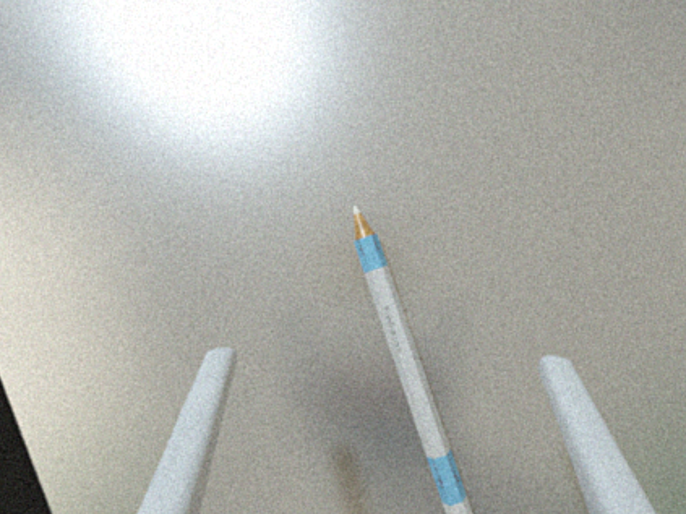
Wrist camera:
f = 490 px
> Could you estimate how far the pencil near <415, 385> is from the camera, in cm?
17.9 centimetres
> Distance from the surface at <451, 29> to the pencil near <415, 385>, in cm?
13.4 centimetres
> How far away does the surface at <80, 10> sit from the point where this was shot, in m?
0.194 metres
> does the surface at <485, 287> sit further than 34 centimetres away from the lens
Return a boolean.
False
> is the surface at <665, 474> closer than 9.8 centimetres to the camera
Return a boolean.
False
